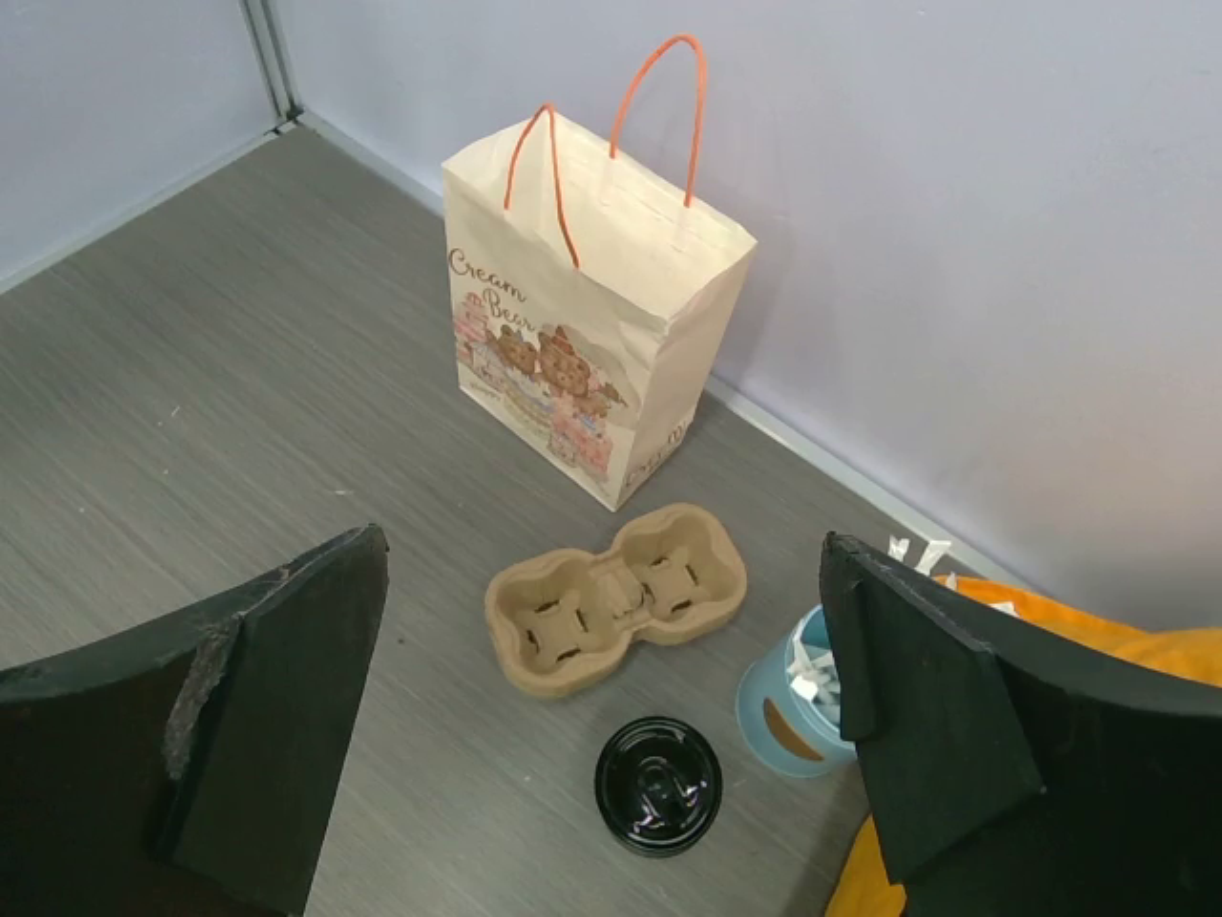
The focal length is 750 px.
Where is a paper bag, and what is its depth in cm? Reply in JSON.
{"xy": [596, 277], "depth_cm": 50.9}
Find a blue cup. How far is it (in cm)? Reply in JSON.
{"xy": [791, 736], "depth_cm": 54.4}
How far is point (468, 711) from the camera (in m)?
0.615
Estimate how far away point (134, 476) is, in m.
0.682
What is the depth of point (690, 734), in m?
0.540
